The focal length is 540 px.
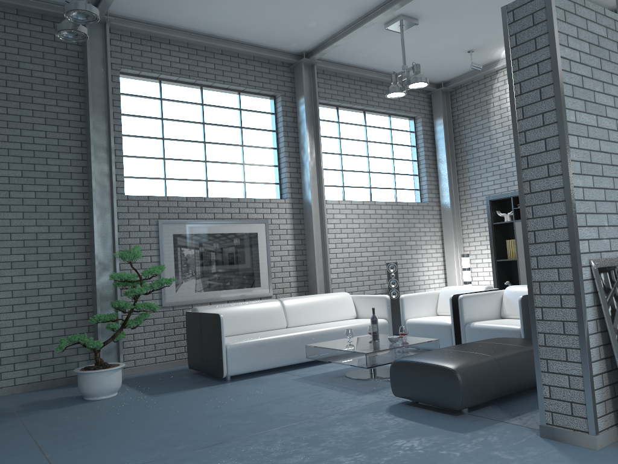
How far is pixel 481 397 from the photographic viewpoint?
11.6 ft

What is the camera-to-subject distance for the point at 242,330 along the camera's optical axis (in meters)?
5.85

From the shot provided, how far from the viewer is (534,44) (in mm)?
3016

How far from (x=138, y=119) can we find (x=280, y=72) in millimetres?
2131

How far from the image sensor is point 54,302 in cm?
556

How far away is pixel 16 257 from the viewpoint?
17.7ft

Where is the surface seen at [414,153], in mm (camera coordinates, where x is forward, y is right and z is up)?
(9159, 1802, 1337)

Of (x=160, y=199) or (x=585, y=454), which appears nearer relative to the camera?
(x=585, y=454)

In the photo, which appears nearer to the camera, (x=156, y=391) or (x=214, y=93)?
(x=156, y=391)

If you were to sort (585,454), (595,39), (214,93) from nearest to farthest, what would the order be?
(585,454) < (595,39) < (214,93)

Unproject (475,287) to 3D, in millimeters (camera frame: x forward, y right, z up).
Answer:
(6179, 1927, -638)

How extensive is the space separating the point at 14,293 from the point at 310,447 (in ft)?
12.4

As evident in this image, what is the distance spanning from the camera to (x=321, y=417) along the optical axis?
3715 mm

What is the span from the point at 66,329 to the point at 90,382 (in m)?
1.14

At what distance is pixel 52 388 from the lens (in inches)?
213

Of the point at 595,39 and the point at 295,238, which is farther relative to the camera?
the point at 295,238

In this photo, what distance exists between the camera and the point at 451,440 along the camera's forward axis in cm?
305

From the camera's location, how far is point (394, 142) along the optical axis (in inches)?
351

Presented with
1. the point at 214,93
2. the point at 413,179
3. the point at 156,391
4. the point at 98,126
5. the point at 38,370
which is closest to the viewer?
the point at 156,391

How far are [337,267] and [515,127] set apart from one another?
15.8ft

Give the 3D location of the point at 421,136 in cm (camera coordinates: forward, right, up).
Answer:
(906, 191, 161)

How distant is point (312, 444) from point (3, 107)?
465 cm

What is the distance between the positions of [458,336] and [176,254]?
333cm
